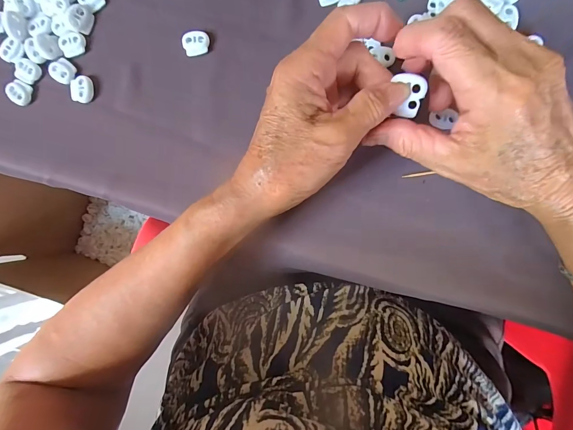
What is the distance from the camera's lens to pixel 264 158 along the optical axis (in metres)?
0.181

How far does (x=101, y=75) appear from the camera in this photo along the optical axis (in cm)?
27.9

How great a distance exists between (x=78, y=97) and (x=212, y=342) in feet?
0.800

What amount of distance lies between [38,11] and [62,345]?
0.909 feet

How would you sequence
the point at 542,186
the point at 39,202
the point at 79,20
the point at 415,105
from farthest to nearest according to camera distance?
the point at 39,202 → the point at 79,20 → the point at 415,105 → the point at 542,186

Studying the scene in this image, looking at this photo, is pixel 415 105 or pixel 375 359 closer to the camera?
pixel 415 105

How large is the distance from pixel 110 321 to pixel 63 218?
25.05 inches

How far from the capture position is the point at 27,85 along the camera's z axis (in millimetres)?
281

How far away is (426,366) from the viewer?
0.250m

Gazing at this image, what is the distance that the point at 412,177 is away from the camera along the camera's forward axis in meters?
0.254

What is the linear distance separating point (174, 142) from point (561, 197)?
0.271 metres

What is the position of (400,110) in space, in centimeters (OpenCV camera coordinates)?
(7.1, -6.5, 20.2)

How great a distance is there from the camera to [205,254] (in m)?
0.208

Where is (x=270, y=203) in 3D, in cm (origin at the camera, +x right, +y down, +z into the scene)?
(-0.9, -0.7, 18.6)

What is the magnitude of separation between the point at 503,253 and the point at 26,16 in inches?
17.29

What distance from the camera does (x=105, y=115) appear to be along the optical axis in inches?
10.93

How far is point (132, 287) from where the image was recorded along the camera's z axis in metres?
0.217

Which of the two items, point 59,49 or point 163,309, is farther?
point 59,49

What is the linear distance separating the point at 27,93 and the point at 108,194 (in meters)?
0.113

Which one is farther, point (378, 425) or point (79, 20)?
point (79, 20)

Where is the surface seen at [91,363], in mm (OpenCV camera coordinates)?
(-136, 103, 224)

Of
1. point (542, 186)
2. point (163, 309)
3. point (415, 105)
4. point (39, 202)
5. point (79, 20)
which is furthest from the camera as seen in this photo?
point (39, 202)

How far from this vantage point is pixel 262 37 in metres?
0.266
